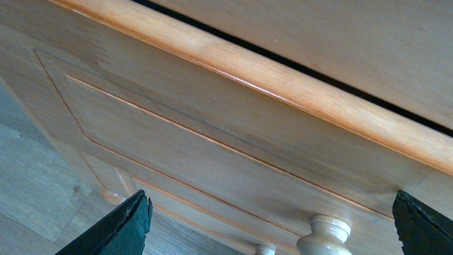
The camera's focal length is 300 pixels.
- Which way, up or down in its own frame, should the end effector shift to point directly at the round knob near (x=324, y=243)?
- down
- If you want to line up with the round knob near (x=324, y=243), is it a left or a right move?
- right
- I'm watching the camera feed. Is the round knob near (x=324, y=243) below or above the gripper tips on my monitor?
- below
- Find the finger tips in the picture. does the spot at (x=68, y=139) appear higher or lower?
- higher
